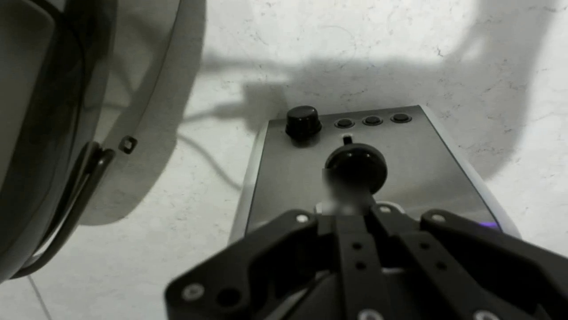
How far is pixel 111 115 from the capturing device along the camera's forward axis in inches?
7.77

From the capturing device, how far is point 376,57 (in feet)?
0.914

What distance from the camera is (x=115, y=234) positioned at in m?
0.417

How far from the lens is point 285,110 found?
0.310m

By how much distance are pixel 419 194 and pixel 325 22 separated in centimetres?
15.8

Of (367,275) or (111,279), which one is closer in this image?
(367,275)

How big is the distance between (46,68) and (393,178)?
18.2cm

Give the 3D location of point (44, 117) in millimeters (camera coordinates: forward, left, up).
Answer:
(134, 99, 18)

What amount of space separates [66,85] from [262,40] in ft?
0.567

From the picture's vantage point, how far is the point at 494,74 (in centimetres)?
28.2

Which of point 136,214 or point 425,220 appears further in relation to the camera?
point 136,214

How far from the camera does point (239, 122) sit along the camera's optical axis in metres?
0.319

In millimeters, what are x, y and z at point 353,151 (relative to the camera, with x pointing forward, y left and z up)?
(166, -34, 5)

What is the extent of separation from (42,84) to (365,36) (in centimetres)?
22.8

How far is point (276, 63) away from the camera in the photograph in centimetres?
28.5

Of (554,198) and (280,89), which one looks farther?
(554,198)

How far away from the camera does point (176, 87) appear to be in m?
0.301

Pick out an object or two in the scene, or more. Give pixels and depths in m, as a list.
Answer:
- black knob [303, 122]: 0.250 m
- round black press handle [359, 161]: 0.167 m
